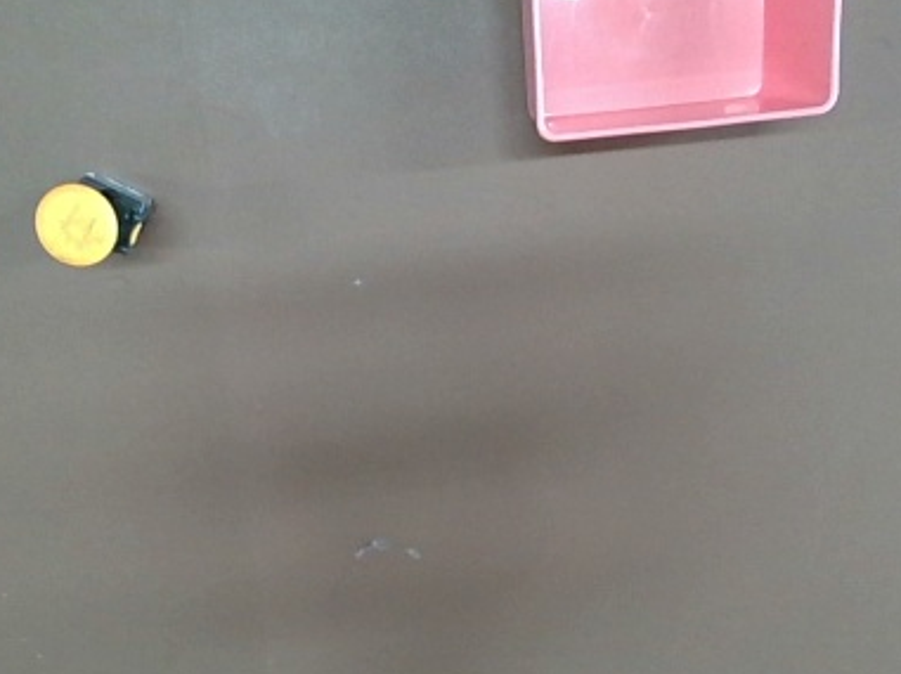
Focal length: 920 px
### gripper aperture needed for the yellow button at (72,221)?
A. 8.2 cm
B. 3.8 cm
B. 3.8 cm

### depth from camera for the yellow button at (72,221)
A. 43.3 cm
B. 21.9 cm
A. 43.3 cm

